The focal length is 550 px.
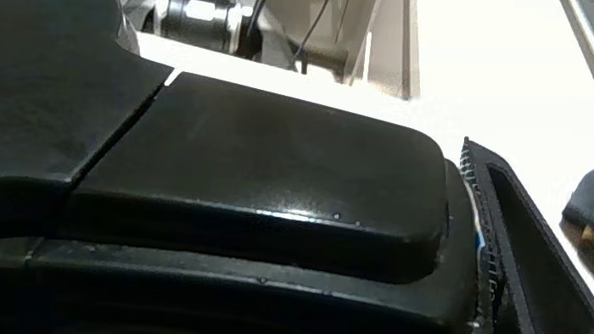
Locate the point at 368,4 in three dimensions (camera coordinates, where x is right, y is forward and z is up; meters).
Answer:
(0.185, 1.391, 0.411)

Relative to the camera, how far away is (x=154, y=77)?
0.09 m

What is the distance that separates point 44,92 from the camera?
3.13 inches

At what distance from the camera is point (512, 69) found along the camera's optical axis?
0.61m

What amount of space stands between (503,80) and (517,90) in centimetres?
1.9

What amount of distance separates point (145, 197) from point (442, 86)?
0.54 meters

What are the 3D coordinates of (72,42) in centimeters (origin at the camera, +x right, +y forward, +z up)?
(-3.5, 9.2, 2.0)

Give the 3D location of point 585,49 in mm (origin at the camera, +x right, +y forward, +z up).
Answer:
(370, 667, 151)

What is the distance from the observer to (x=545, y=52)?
0.64 metres

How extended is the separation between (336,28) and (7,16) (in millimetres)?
1511

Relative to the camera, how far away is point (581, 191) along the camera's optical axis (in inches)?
17.94

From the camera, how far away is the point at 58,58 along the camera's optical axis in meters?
0.09

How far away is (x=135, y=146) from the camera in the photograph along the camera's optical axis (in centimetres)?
7.3

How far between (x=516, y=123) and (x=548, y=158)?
5.3cm

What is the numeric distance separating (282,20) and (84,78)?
5.158ft

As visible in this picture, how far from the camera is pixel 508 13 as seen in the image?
0.69 meters

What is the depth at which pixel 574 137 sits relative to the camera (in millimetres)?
540

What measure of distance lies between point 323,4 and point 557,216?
118.2 cm
